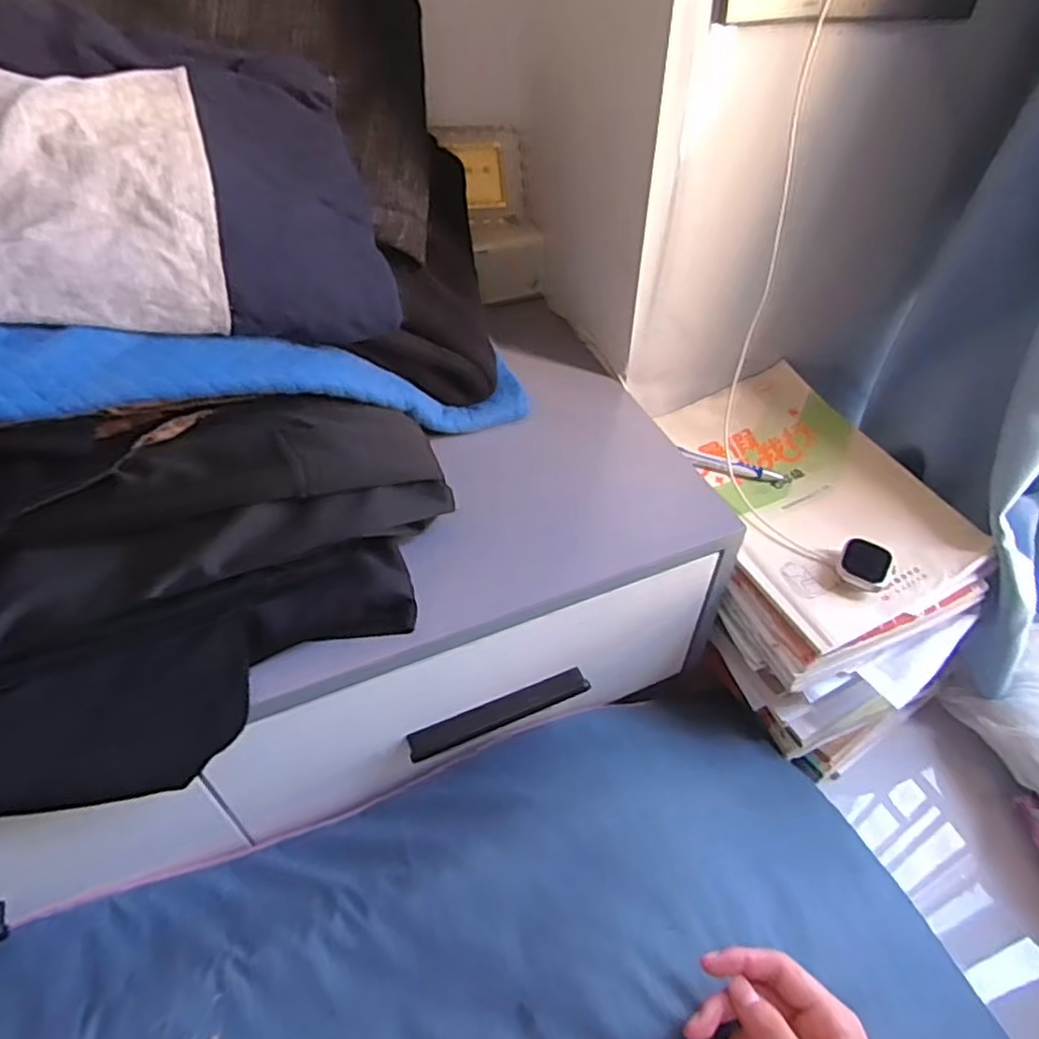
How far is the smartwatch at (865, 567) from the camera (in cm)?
56.4
